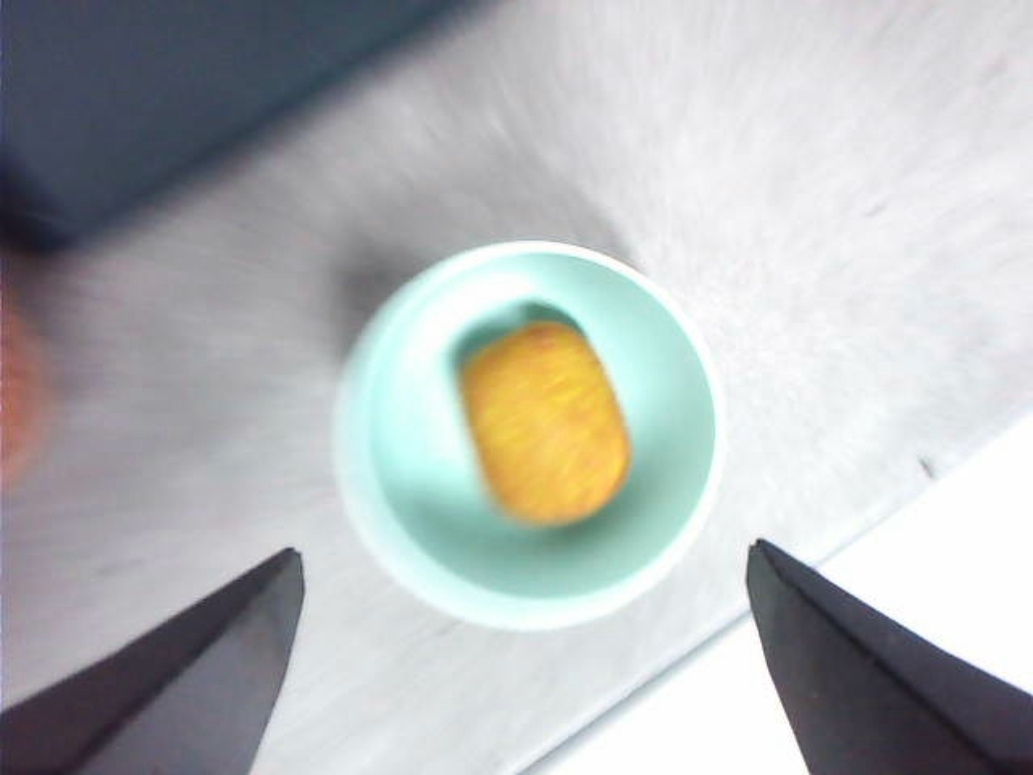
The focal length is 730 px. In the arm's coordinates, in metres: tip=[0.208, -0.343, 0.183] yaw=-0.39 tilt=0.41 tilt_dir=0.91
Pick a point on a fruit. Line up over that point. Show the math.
Fruit: at (543, 412)
Spot straight below the gripper: (489, 488)
Gap right in the image ≈ 0.017 m
Gap up in the image ≈ 0.027 m
Image right, in the arm's axes = (cos(yaw), sin(yaw)) = (cos(-0.39), sin(-0.39)) = (0.925, -0.380)
Image up, in the arm's axes = (-sin(yaw), cos(yaw)) = (0.380, 0.925)
Move = gap right * image right + gap up * image up = 0.017 * (0.925, -0.380) + 0.027 * (0.380, 0.925) = (0.026, 0.019) m
Goal = tip + move = (0.208, -0.343) + (0.026, 0.019) = (0.234, -0.324) m
Length of the move = sqrt(0.026^2 + 0.019^2) = 0.032 m
Lined up already (within 0.02 m)? 0.032 >= 0.02, so no
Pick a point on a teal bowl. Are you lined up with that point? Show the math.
Teal bowl: at (422, 507)
Spot straight below the gripper: (489, 488)
Gap right in the image ≈ -0.024 m
Gap up in the image ≈ -0.008 m
Image right, in the arm's axes = (cos(yaw), sin(yaw)) = (cos(-0.39), sin(-0.39)) = (0.925, -0.380)
Image up, in the arm's axes = (-sin(yaw), cos(yaw)) = (0.380, 0.925)
Move = gap right * image right + gap up * image up = -0.024 * (0.925, -0.380) + (-0.008) * (0.380, 0.925) = (-0.025, 0.002) m
Goal = tip + move = (0.208, -0.343) + (-0.025, 0.002) = (0.183, -0.341) m
Length of the move = sqrt((-0.025)^2 + 0.002^2) = 0.025 m
Lined up (within 0.02 m)? 0.025 >= 0.02, so no
